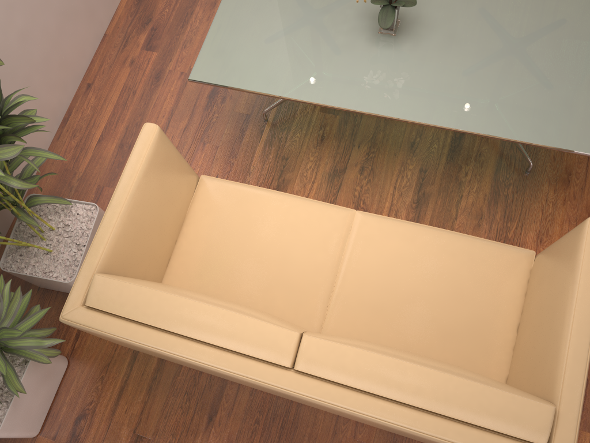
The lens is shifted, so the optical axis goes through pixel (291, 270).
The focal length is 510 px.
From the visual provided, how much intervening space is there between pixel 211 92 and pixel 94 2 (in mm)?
950

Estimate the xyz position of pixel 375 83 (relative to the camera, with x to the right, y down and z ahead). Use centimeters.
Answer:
(37, -83, 226)

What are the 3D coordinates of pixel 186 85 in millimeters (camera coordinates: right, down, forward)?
(-634, -1129, 3092)

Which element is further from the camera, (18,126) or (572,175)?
(572,175)

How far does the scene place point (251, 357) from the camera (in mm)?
1721

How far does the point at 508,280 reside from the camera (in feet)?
6.75

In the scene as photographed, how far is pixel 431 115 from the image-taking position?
217 centimetres

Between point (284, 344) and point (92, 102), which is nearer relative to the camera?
point (284, 344)

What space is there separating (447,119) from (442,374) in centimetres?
114

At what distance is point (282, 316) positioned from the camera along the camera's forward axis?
7.07ft

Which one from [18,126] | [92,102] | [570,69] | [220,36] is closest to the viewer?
[18,126]

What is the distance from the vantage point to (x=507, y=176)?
2636mm

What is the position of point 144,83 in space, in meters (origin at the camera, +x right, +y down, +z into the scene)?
(-0.90, -1.16, 3.14)

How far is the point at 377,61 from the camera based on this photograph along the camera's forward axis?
2291 mm

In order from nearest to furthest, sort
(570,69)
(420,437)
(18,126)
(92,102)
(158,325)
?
1. (420,437)
2. (158,325)
3. (18,126)
4. (570,69)
5. (92,102)

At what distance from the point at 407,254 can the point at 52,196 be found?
5.64ft

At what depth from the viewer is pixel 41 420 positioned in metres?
2.54

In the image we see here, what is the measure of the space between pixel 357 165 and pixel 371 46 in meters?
0.64

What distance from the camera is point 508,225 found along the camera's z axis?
2.55 m

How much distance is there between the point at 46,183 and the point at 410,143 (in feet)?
6.94

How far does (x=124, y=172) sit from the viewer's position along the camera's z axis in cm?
201

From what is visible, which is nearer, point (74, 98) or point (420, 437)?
point (420, 437)

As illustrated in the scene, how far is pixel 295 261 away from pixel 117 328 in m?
0.79
